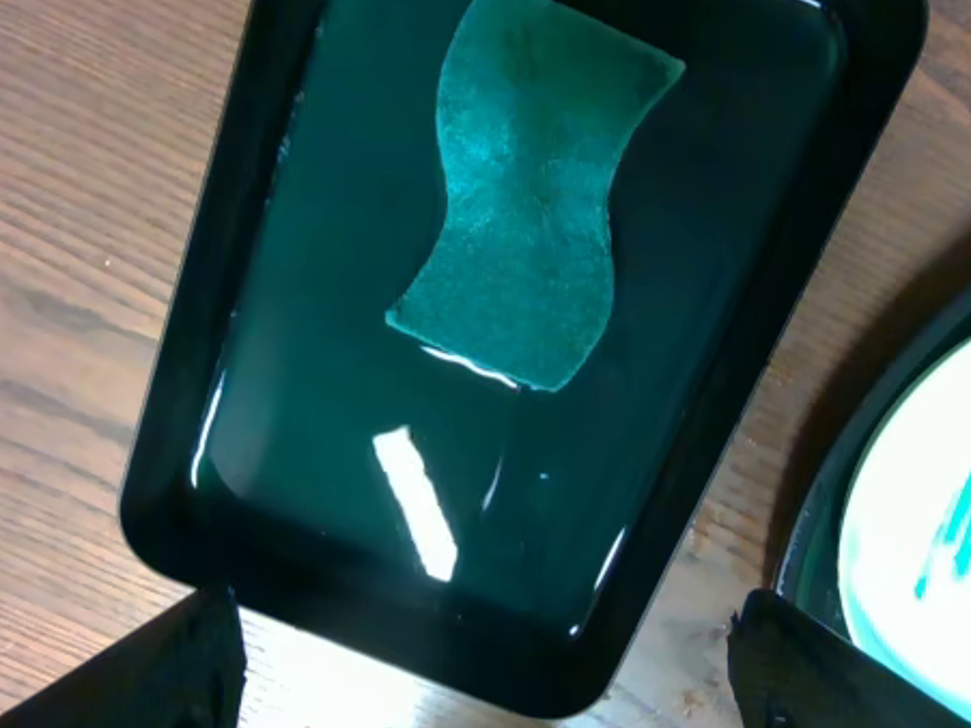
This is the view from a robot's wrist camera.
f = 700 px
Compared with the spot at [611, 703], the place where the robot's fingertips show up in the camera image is higher.
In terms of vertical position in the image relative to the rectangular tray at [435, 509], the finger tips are further down.
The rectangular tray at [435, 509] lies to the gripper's left.
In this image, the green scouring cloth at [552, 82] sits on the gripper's right.
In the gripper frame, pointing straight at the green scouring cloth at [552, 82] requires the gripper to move up.
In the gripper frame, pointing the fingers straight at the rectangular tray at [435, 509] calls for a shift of 0.8 in left and 3.8 in down.
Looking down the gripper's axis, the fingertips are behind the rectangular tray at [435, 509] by 6.2 in.
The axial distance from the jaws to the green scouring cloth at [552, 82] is 6.8 in.
